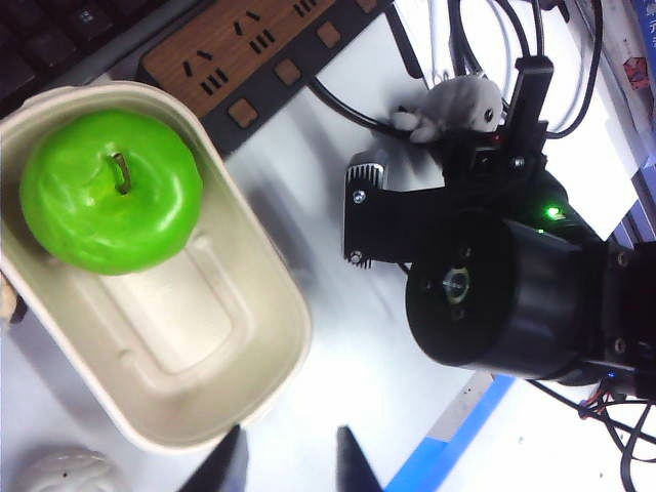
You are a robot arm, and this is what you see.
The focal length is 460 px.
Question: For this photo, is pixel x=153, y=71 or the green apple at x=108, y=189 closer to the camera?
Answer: The green apple at x=108, y=189.

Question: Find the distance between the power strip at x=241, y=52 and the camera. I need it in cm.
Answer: 28.2 centimeters.

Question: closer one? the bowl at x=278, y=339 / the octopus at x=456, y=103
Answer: The bowl.

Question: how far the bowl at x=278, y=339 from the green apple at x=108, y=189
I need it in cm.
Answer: 12.8 centimeters.

